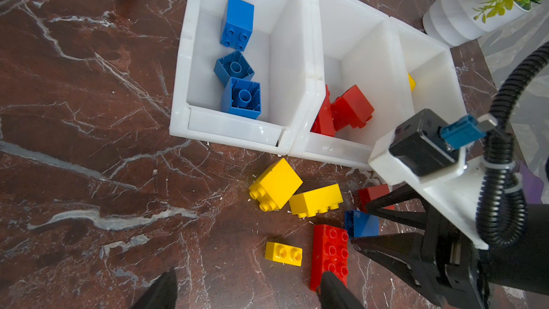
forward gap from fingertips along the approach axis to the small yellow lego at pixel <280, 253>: 8.7 centimeters
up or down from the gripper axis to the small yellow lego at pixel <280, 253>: down
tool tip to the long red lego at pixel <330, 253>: 16.8 centimeters
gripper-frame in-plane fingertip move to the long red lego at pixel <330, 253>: right by 8.9 centimeters, down by 9.9 centimeters
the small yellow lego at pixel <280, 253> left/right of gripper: right
